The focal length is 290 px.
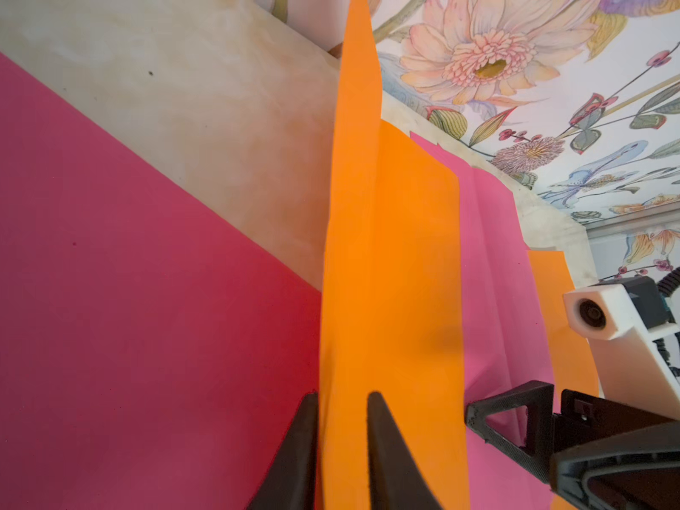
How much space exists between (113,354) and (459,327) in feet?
0.703

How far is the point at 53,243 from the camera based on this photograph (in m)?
0.095

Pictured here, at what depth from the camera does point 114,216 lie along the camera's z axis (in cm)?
10.7

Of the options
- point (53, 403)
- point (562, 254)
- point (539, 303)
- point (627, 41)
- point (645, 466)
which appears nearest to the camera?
point (53, 403)

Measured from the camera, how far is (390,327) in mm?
179

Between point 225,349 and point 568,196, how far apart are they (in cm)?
60.4

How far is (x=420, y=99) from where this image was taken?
25.7cm

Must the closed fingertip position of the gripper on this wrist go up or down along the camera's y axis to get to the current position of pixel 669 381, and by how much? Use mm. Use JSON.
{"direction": "down", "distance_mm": 23}

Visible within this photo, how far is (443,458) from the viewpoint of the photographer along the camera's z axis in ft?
0.610

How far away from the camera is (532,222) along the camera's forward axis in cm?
40.7

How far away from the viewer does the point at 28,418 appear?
0.280 feet

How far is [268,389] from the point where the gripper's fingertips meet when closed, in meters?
0.047

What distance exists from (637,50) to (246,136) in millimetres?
305

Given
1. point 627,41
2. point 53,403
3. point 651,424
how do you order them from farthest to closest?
point 627,41 > point 651,424 > point 53,403

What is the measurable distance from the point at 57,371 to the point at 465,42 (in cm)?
27.7

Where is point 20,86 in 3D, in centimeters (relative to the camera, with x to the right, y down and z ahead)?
(-10.9, -5.4, 9.8)

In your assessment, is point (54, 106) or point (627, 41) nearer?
point (54, 106)

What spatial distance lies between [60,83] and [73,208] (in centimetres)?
4.5

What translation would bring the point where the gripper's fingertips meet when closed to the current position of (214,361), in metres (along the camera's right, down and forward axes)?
(-0.053, -0.008, 0.022)

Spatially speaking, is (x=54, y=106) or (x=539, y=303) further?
(x=539, y=303)

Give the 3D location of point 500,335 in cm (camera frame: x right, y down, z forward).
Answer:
(14.9, 7.0, 26.4)

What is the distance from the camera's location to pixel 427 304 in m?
0.206

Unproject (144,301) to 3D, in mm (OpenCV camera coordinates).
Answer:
(-72, 16, 108)

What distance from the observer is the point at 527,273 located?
0.338 meters

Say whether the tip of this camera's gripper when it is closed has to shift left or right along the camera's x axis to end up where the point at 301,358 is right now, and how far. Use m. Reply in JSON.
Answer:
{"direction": "left", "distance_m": 0.020}

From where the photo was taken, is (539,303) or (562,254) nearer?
(539,303)

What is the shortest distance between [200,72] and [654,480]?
0.284 m
